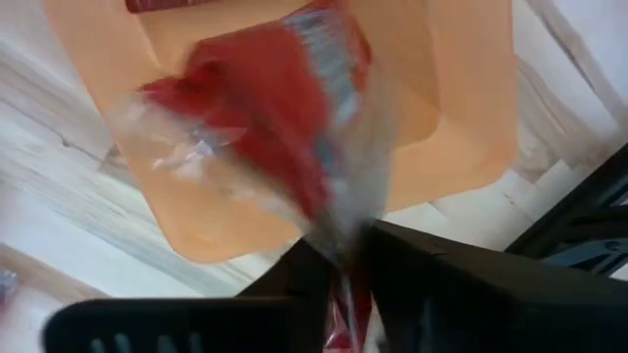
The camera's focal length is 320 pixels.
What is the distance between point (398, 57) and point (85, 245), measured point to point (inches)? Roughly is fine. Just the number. 10
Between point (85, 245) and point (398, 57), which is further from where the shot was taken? point (85, 245)
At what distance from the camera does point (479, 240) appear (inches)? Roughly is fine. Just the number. 9
